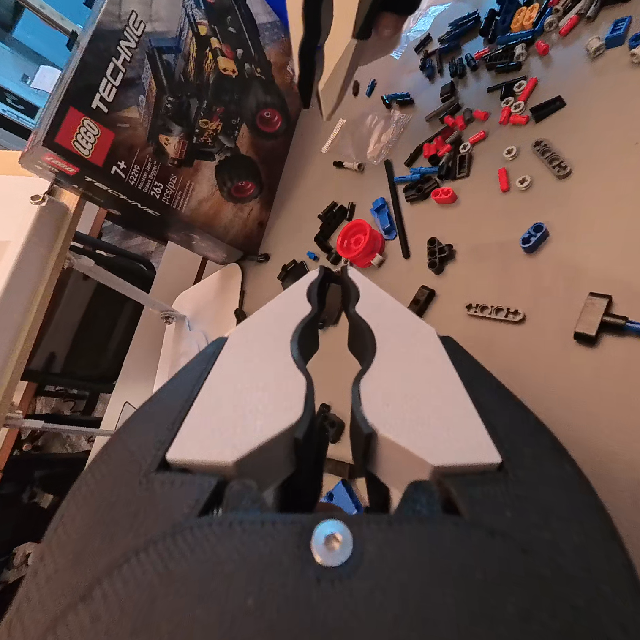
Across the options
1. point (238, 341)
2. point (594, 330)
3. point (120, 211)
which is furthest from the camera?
point (120, 211)

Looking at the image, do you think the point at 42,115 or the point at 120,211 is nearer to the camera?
the point at 42,115

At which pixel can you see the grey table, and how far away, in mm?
(588, 428), 142 mm

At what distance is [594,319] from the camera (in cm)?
14.4

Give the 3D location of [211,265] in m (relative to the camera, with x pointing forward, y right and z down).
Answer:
(0.445, -0.140, -0.072)

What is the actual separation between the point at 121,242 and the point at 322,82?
11.082 feet

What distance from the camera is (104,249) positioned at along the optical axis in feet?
4.362

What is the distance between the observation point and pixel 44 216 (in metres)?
0.282

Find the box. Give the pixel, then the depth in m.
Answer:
(158,112), 0.282 m

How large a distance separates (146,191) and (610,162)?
0.315 m

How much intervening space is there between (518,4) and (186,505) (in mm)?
337

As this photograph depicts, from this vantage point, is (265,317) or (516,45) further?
(516,45)

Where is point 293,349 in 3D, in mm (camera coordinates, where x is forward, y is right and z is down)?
(91, -7, 7)

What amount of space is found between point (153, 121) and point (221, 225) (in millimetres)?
98

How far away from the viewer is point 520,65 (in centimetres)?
20.7

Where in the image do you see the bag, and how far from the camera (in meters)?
(382, 134), 0.282 meters

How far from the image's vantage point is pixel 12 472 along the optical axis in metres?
1.580

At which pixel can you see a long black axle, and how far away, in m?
[396, 208], 0.245 m

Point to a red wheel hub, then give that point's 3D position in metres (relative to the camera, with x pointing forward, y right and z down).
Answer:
(358, 242), at (0.251, 0.029, -0.059)

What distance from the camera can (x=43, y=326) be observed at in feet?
3.850

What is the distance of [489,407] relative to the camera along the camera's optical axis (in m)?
0.074

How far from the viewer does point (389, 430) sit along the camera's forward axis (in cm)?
7.0
